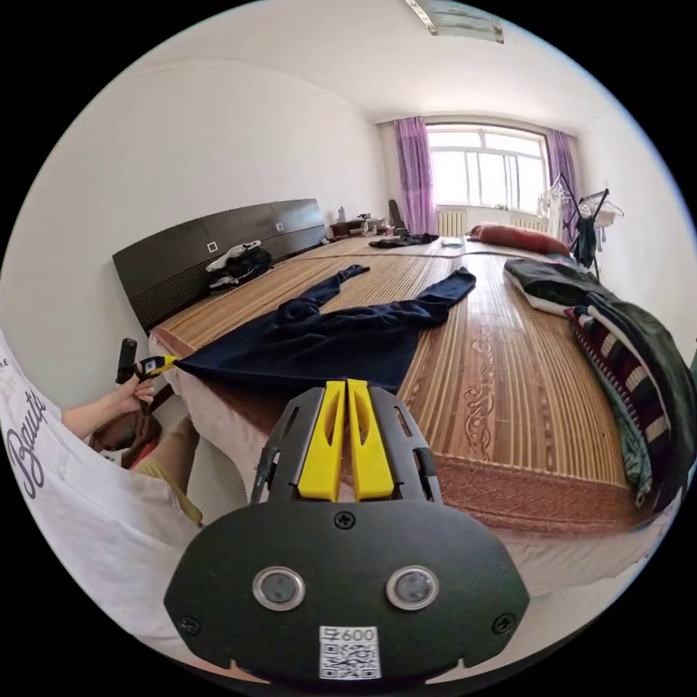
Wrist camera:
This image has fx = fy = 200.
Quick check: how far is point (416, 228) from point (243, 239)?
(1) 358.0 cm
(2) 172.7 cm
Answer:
(1) 358.0 cm
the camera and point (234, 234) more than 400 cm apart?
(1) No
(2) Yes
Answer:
(1) No
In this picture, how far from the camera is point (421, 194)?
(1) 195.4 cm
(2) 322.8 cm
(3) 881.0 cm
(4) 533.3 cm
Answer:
(2) 322.8 cm
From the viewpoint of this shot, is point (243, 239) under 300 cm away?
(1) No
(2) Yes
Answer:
(2) Yes
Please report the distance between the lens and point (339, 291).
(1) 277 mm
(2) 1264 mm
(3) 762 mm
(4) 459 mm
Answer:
(3) 762 mm
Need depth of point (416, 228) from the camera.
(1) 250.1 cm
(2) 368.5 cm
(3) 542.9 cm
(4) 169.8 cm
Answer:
(2) 368.5 cm
